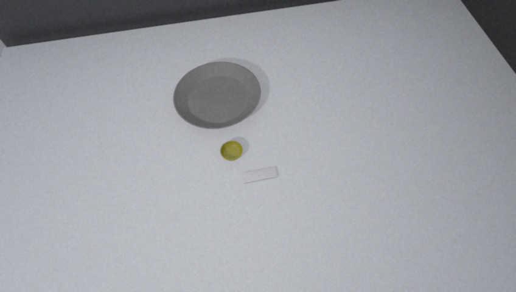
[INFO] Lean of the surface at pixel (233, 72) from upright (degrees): 56
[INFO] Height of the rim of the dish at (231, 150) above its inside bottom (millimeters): 12
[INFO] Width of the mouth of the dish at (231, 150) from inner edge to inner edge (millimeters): 47
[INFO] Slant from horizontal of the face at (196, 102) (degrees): 0
